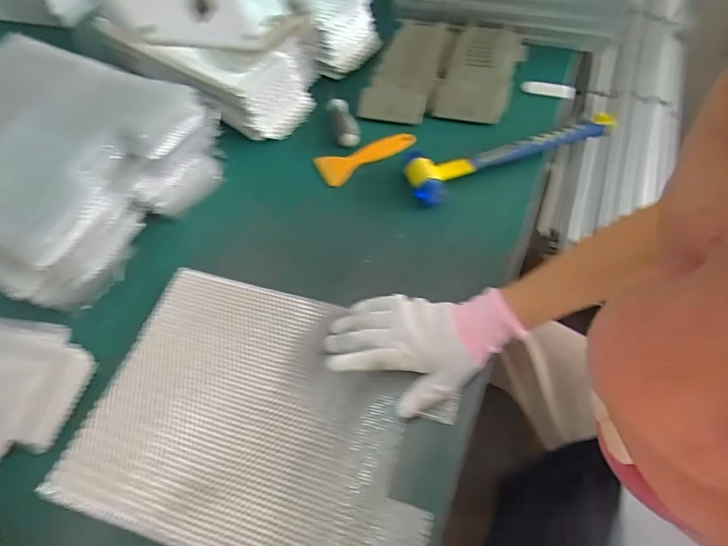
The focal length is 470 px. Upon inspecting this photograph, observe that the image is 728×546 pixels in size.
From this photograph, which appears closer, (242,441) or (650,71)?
(242,441)

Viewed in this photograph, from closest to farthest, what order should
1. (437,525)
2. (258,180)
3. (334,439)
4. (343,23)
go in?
(437,525)
(334,439)
(258,180)
(343,23)

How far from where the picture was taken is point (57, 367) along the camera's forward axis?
478mm

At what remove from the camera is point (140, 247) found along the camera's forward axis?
22.45 inches

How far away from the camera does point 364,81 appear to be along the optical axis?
0.666m

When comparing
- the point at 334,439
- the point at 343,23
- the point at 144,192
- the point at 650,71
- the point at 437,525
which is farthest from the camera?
the point at 650,71

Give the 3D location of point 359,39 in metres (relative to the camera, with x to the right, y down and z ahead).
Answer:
(-0.006, -0.352, 0.714)

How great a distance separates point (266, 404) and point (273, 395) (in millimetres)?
11

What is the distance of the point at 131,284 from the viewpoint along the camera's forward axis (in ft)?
1.789

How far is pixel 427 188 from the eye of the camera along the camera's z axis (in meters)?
0.564

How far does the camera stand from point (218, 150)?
0.627 meters

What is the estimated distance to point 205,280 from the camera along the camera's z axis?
1.747ft

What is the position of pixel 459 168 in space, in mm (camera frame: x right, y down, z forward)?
(117, -127, 578)

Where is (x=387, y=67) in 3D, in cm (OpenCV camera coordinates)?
(3.4, -28.8, 66.4)

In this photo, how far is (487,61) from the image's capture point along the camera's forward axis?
2.178ft

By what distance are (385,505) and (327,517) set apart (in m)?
0.049

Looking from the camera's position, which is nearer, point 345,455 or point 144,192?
point 345,455

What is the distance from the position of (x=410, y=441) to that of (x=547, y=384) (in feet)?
0.822

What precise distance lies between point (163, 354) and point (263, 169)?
0.278m

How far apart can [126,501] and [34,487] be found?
0.312ft

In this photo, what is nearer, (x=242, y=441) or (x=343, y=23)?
(x=242, y=441)

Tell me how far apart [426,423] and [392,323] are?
96 mm

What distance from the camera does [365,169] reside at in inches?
24.30
